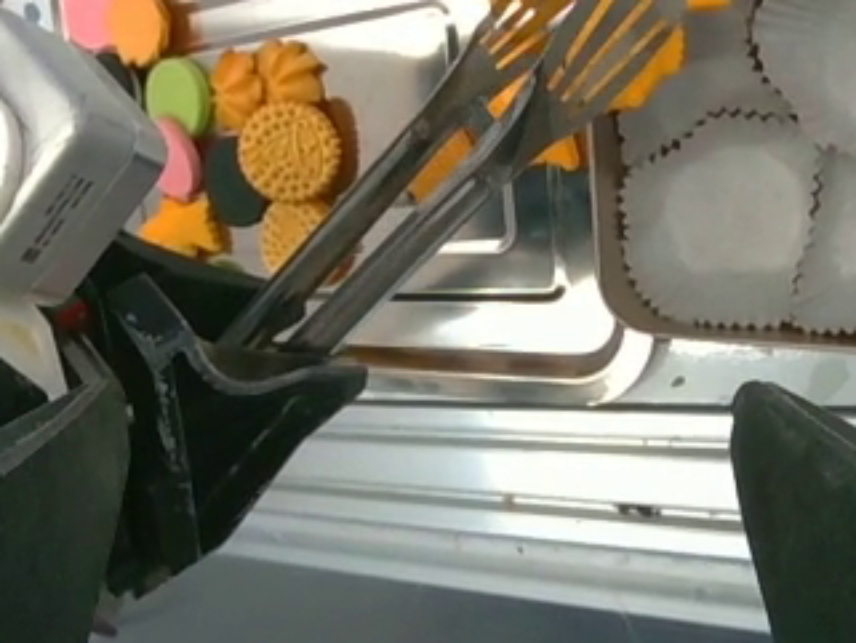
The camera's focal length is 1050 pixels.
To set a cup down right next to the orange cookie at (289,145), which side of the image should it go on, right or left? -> left
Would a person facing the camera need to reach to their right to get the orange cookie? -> yes
